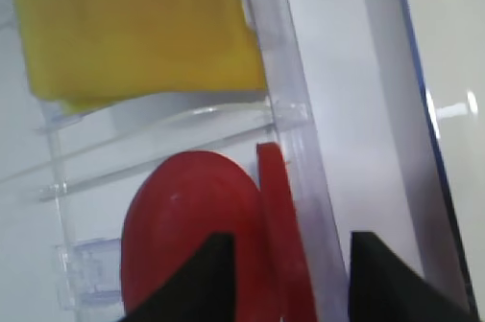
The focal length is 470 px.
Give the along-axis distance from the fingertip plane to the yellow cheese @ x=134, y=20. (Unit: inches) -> Around 2.9 in
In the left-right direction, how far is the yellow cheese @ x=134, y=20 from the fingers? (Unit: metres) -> 0.055 m left
